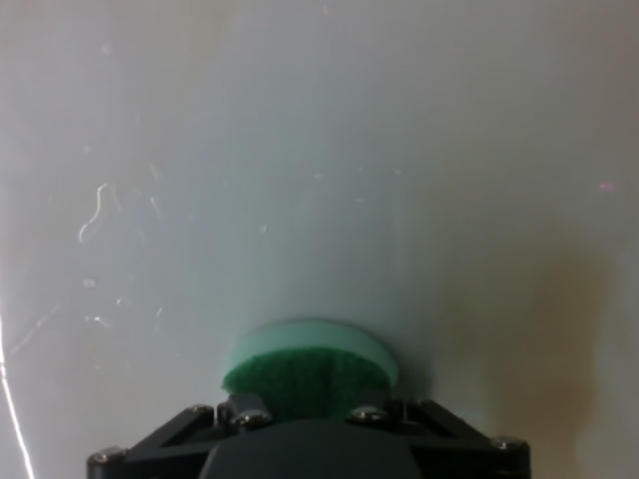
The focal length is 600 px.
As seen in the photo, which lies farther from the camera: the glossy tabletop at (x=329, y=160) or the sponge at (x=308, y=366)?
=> the glossy tabletop
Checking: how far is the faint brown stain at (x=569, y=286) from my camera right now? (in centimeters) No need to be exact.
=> about 25 cm
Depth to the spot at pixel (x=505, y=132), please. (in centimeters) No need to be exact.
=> about 25 cm
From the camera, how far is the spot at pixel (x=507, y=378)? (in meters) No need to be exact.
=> about 0.26 m
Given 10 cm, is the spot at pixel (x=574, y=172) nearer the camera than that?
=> no
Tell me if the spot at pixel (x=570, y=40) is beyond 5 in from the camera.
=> yes
